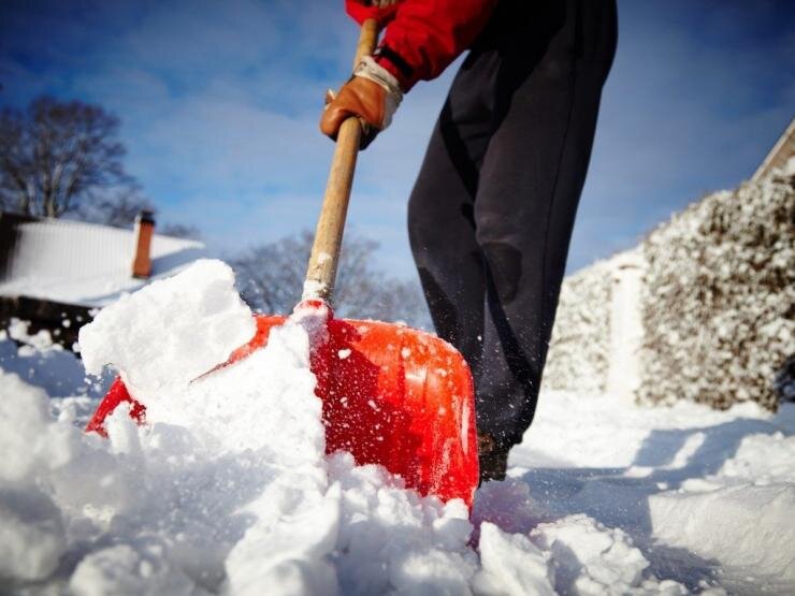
Is distance camera to the tan work glove located at (363,101) smaller than 600 mm? True or false?
false

What's the camera depth reading for the chunk of snow located at (170,330) (mm)? Number only.
854

Give the depth of the surface at (131,504) relative to the camera. Report lengths in mm. Number only.
625

